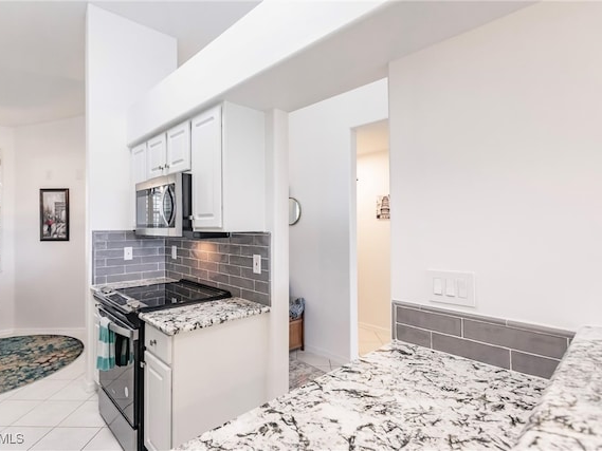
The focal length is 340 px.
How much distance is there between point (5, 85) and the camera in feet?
11.6

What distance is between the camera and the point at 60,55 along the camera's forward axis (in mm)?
3132

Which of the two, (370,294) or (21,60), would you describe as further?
(370,294)

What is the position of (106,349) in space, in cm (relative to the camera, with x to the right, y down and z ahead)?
(-118, 75, 202)

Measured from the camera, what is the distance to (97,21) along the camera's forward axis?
106 inches

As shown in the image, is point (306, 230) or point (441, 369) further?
point (306, 230)

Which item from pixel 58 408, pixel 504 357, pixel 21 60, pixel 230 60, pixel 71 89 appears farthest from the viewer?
pixel 71 89

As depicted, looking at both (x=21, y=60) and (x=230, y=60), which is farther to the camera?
(x=21, y=60)

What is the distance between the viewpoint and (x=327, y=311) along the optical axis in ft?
11.6

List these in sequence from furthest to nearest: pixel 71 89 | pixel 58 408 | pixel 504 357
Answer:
pixel 71 89 > pixel 58 408 > pixel 504 357

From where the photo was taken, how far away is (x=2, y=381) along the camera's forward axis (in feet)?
9.57

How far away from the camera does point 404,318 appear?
1409mm

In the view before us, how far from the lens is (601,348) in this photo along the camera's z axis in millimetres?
828

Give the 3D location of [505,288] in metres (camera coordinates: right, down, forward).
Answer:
(0.69, 0.21, 1.18)

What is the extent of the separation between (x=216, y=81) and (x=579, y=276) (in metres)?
1.78

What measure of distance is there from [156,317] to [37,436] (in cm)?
135

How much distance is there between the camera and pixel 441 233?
52.1 inches

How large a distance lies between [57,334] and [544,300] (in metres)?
5.19

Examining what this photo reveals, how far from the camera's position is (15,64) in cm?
321

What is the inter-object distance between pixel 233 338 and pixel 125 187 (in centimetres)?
176

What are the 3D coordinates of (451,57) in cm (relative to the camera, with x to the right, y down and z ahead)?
(56, -63, 130)

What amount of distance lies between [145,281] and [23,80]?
2605 millimetres

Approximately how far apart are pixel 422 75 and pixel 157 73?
261 cm
